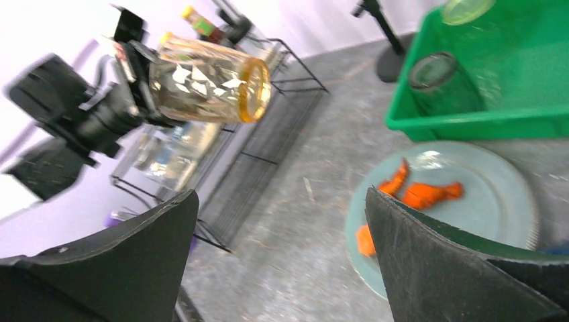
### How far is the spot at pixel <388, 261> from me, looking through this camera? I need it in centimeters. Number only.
11.9

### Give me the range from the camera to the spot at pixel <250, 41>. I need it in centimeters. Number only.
59.0

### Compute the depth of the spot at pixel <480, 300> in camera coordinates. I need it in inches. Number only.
2.5

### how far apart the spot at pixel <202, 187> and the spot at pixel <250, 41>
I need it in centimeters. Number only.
41.3

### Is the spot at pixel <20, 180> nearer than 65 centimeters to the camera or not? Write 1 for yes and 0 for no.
1

